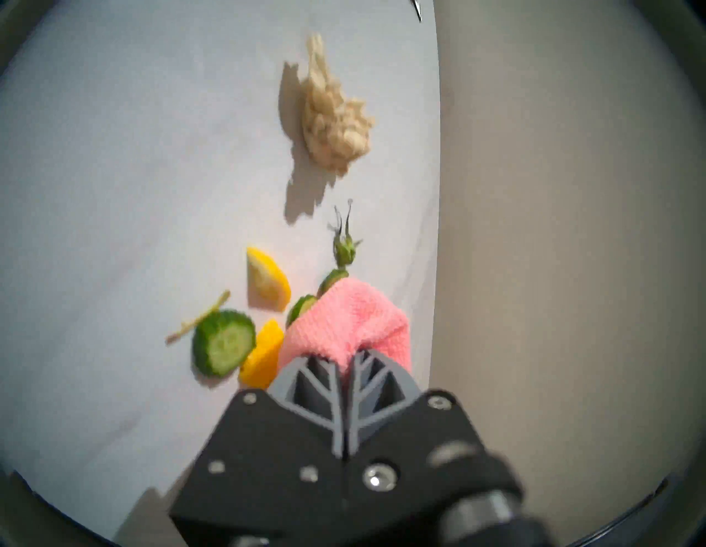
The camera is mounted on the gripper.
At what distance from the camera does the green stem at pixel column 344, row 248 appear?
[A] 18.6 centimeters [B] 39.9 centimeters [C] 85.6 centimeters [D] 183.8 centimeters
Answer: A
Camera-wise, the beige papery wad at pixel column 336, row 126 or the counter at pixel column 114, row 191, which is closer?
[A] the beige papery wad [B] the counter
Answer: B
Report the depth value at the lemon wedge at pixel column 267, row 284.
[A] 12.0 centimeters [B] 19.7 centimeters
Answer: A
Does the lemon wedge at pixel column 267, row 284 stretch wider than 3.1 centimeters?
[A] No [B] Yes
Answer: A
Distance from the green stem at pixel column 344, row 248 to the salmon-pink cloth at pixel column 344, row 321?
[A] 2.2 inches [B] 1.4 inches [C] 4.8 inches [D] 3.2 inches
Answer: D
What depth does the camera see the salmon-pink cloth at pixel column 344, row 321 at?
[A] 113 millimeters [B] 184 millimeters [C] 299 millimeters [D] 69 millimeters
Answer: A
